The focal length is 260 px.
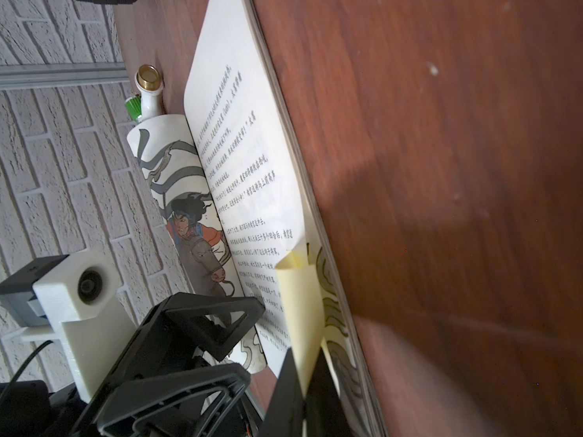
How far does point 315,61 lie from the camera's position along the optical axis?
0.08 m

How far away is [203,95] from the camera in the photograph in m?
0.18

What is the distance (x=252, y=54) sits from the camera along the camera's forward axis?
106mm

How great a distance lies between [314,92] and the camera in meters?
0.08

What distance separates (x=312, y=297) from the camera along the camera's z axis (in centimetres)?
8.7

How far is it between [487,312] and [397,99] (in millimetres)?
50

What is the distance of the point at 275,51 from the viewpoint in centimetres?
9.5

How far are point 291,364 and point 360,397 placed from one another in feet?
0.17

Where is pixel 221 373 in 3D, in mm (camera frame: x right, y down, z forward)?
(-41, 87, 163)

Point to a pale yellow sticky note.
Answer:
(300,302)

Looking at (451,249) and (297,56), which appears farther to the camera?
(297,56)

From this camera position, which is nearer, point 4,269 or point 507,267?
point 507,267

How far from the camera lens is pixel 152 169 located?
23.9 centimetres

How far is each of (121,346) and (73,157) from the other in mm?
690

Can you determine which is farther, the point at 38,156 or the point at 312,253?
the point at 38,156

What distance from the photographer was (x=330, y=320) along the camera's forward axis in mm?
112

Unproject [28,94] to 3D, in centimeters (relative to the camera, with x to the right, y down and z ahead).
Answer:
(-63.1, -27.9, 67.3)

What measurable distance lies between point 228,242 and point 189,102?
113 millimetres
